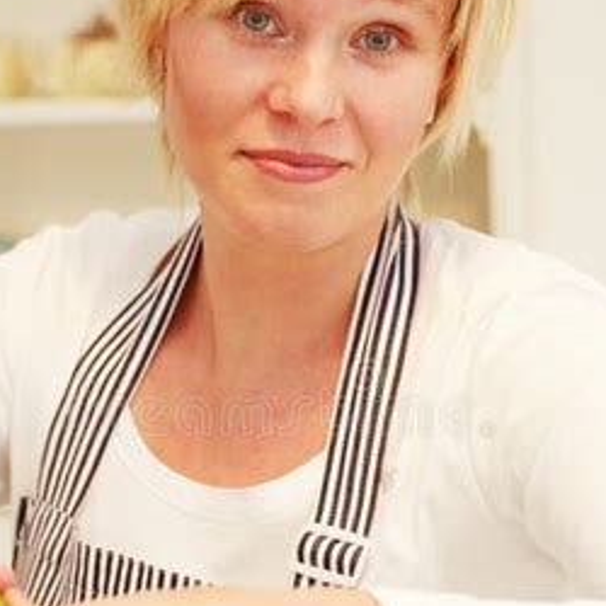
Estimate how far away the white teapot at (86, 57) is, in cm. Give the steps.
Opposite edges: (30, 70), (136, 70)
Physical span ≈ 14.4 cm
Apparent span = 136 - 30 = 106 px
Focal length ≈ 2230 px
Depth = focal length * physical span / apparent span = 2230 * 14.4 / 106 = 302.9 cm
